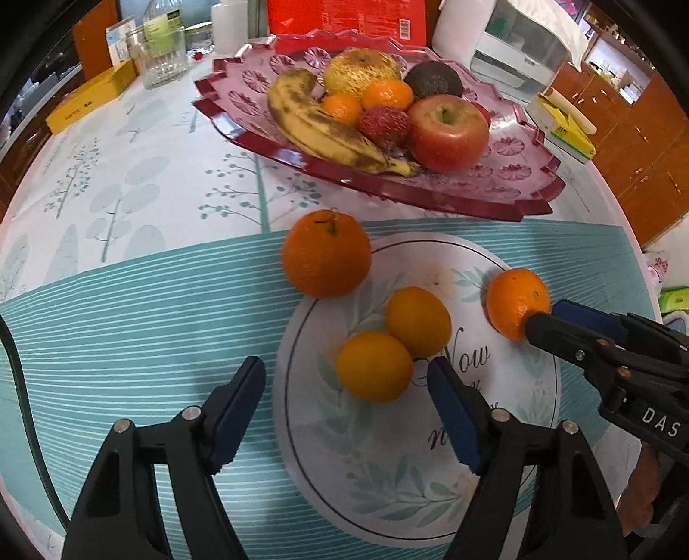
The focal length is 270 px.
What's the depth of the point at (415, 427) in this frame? I'd estimate 12.6 cm.
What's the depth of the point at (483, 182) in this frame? I'd estimate 16.1 cm.
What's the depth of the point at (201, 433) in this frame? I'd estimate 6.2 cm.
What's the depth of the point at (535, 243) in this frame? I'd estimate 19.1 cm.
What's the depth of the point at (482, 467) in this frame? I'd estimate 5.4 cm.
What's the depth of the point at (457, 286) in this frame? I'd estimate 16.1 cm.
